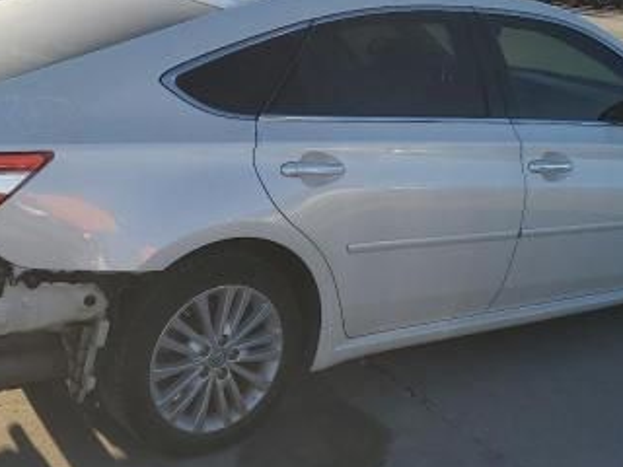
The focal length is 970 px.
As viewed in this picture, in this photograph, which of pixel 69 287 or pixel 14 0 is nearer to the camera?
pixel 69 287

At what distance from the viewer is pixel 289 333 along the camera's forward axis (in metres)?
3.50

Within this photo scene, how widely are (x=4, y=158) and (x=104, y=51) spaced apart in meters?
0.59

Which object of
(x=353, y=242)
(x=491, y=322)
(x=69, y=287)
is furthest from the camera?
(x=491, y=322)

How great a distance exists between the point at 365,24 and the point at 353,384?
1498mm

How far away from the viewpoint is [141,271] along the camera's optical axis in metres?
3.00

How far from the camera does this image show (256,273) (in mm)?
3349

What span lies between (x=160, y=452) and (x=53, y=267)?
2.76 ft

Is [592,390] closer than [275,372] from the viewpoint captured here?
No

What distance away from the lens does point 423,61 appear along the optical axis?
12.6ft

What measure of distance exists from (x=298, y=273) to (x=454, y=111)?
955 millimetres

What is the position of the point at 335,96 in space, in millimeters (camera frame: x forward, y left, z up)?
(3531, -87, 498)

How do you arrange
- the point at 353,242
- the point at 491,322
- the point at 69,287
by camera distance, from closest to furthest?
1. the point at 69,287
2. the point at 353,242
3. the point at 491,322

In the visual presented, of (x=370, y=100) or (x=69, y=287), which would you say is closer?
(x=69, y=287)

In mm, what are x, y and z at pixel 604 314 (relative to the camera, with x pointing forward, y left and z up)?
(5186, -1531, -421)

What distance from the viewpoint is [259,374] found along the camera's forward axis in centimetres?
350

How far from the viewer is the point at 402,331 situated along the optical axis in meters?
3.86

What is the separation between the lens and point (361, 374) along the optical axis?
4236 millimetres

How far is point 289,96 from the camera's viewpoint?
3411 millimetres

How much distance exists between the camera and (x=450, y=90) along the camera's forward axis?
3.89m

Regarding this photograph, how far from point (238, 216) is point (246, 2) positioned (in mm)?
838

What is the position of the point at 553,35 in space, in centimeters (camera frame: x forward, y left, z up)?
(431, -106, 87)

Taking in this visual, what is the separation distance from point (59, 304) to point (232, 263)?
60cm
